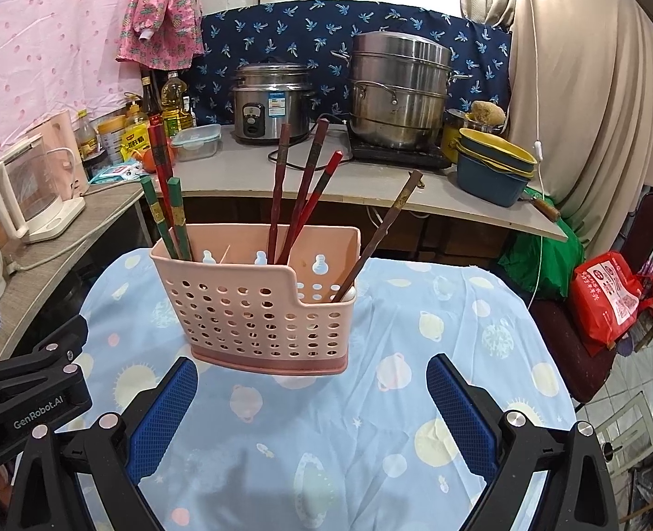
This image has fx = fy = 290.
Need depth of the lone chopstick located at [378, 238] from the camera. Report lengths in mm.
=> Somewhere near 246mm.
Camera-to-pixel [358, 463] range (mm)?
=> About 219mm from the camera.
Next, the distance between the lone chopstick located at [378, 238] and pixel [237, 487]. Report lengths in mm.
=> Close to 262mm.
